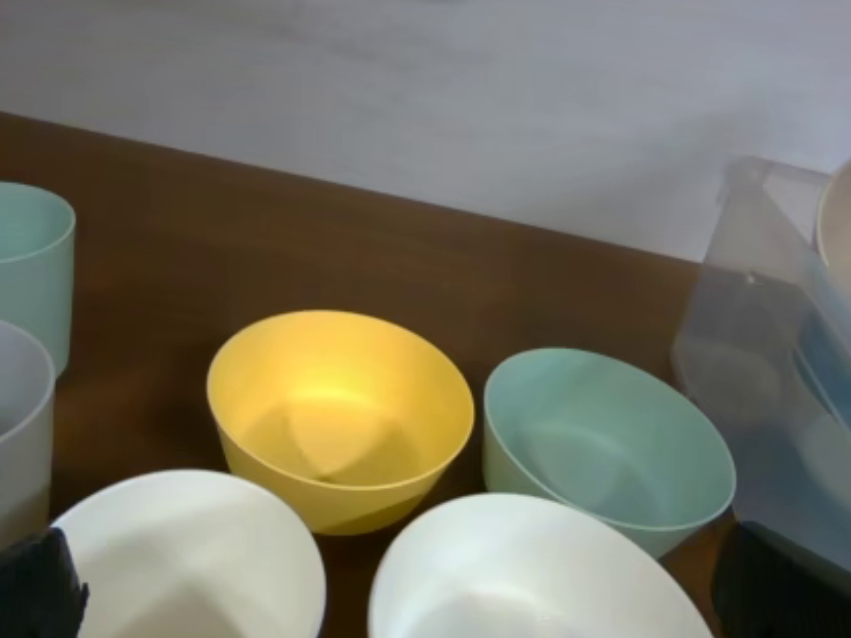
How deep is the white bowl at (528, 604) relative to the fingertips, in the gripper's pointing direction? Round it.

Approximately 12 centimetres

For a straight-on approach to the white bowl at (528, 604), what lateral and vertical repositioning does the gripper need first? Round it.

Right 5 centimetres, down 15 centimetres

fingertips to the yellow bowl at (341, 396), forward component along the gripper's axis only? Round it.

Approximately 24 centimetres

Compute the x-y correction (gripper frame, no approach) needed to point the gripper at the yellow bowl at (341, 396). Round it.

Left 3 centimetres, down 12 centimetres

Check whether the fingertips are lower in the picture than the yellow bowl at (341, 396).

Yes

